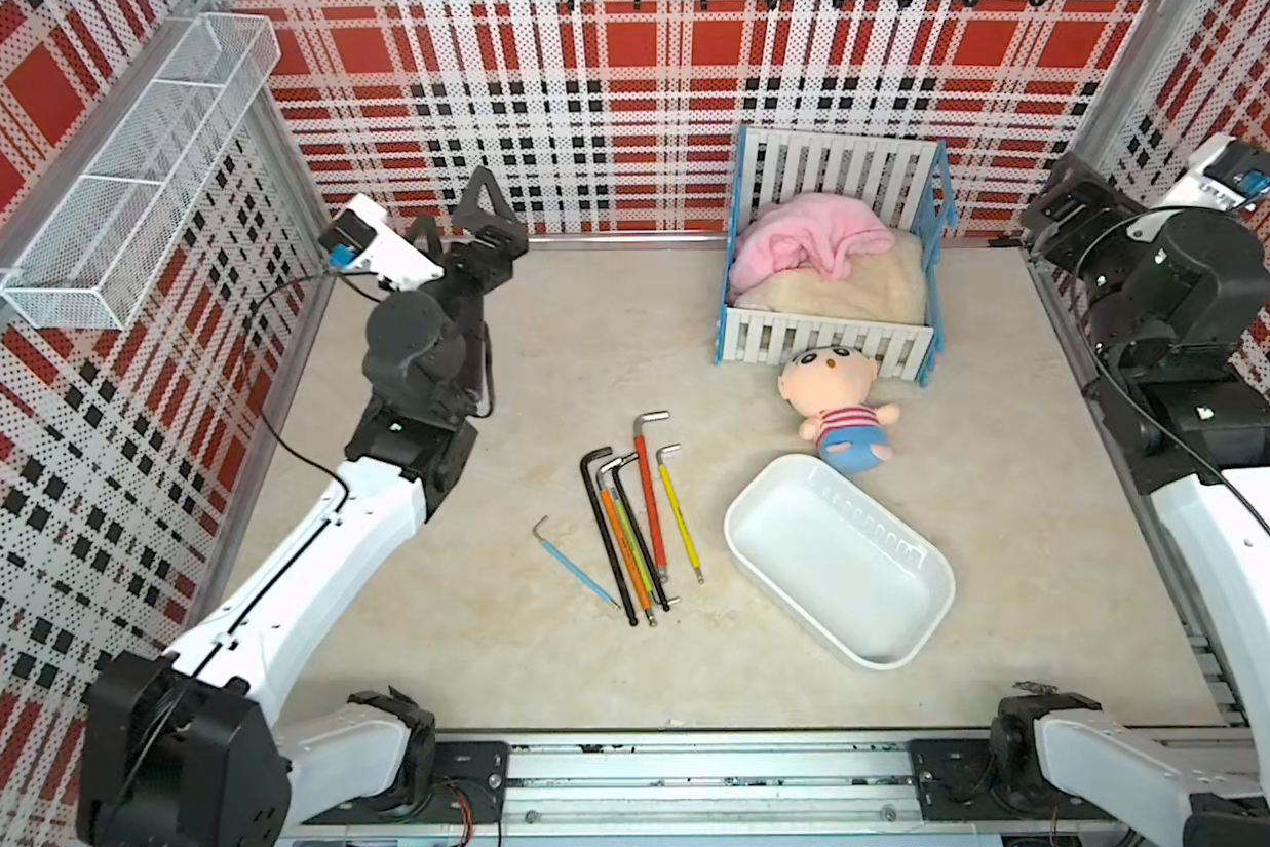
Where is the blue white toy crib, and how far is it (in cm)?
(830, 255), 102.3 cm
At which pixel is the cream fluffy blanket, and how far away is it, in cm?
(887, 282), 106.3 cm
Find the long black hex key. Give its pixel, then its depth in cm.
(584, 464), 97.5 cm
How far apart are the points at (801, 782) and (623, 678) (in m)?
0.207
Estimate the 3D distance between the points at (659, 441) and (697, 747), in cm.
35.9
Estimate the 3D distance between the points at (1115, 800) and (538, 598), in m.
0.574
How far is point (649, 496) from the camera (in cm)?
94.4
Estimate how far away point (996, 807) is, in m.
0.732
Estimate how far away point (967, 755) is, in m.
0.761
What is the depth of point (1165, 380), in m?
0.491
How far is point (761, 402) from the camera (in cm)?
105.2
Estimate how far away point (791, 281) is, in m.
1.028
